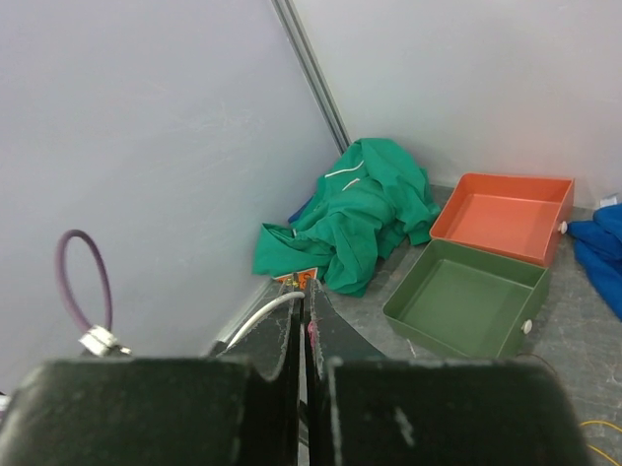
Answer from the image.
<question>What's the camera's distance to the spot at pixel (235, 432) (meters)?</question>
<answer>0.033</answer>
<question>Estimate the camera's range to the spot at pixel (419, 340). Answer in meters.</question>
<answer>0.622</answer>
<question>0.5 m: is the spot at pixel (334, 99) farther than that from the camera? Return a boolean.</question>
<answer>True</answer>
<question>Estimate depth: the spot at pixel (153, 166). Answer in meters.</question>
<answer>0.724</answer>
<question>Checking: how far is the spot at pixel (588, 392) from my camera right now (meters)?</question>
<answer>0.503</answer>
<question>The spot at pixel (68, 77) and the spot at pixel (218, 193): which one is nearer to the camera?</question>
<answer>spot at pixel (68, 77)</answer>
